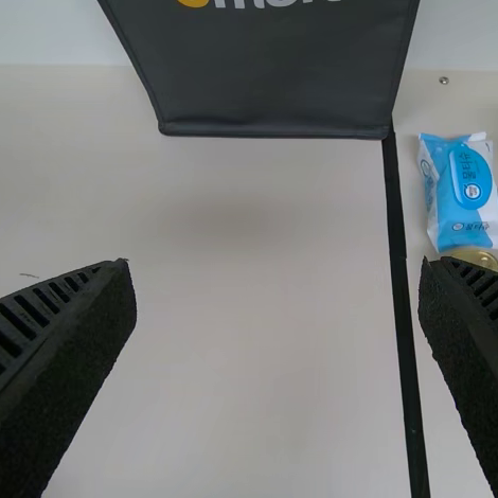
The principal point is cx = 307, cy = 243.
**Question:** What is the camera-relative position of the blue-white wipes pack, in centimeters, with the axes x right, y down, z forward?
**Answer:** [17.5, -2.8, 44.5]

